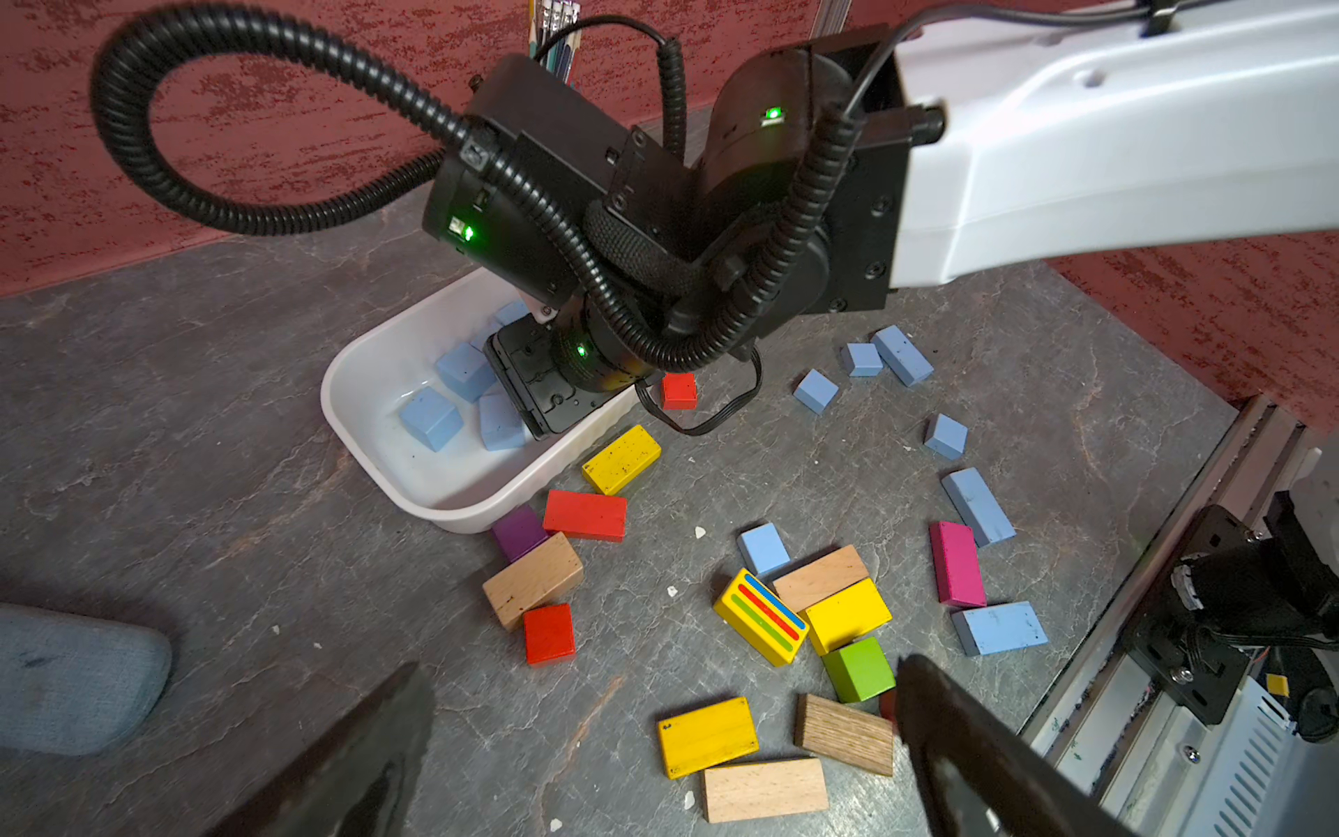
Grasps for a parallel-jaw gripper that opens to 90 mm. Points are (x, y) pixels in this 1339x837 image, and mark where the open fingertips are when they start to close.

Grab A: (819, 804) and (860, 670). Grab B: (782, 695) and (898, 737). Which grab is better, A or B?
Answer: B

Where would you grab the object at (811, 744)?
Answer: [[792, 682], [894, 787]]

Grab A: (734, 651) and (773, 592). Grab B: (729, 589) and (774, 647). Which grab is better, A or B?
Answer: A

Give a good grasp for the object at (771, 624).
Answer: [[732, 659], [776, 585]]

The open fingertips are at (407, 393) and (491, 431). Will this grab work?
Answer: No

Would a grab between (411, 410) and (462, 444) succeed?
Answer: Yes

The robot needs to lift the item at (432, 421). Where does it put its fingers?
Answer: [[430, 461], [464, 408]]

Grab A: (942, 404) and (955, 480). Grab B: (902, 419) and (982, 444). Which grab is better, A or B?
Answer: B

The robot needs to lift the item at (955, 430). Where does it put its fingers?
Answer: [[916, 425], [969, 451]]

